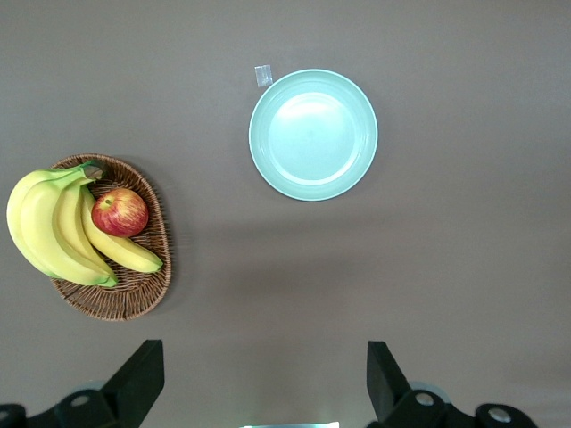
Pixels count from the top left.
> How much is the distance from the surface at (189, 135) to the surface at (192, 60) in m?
Around 0.112 metres.
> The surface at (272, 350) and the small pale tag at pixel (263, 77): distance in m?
I get 0.469 metres.
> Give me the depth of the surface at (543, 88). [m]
Roughly 0.542 metres from the viewpoint.
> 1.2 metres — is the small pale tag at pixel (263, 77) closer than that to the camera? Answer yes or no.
Yes
